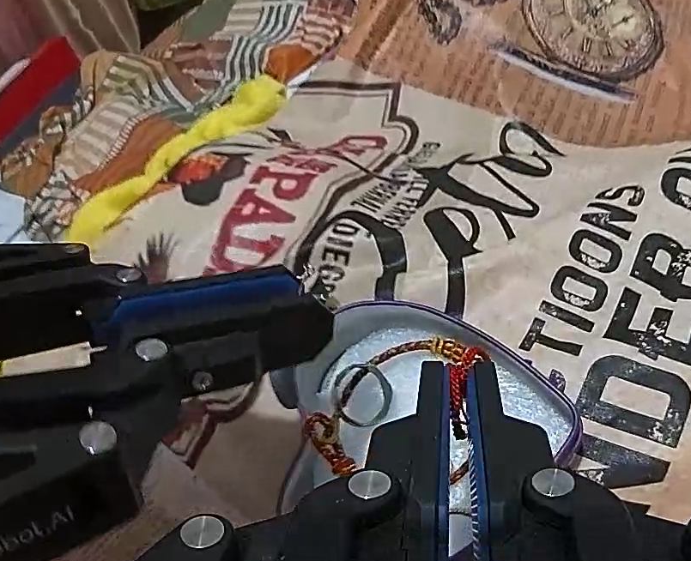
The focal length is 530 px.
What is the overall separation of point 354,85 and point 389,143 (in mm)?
67

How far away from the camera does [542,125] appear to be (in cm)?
35.6

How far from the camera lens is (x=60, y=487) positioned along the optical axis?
7.4 cm

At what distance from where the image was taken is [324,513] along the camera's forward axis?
76 millimetres

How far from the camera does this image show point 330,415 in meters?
0.177

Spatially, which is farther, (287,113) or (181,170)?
(287,113)

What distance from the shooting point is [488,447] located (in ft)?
0.294

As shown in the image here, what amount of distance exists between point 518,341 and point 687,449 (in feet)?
0.255

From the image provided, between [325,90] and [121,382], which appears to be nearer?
[121,382]

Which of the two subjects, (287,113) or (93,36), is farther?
(93,36)

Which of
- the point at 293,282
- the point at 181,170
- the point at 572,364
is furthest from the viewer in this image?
the point at 181,170

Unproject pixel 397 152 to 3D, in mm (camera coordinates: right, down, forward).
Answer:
(37, -93, 375)

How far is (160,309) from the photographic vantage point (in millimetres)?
128

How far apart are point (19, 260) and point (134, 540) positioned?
0.128m

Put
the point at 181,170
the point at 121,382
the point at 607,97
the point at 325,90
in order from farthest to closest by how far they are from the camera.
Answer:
the point at 325,90, the point at 607,97, the point at 181,170, the point at 121,382

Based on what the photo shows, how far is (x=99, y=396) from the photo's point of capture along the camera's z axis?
0.093m

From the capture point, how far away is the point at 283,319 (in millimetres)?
130

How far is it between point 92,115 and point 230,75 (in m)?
0.246

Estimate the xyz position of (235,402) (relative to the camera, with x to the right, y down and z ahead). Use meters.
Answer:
(-0.050, 0.054, 0.231)

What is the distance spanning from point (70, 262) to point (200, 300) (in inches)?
1.79

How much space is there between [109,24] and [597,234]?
1.789m

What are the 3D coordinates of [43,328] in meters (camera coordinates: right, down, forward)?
(-0.082, 0.014, 0.125)

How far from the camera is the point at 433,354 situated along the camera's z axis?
18.5 cm
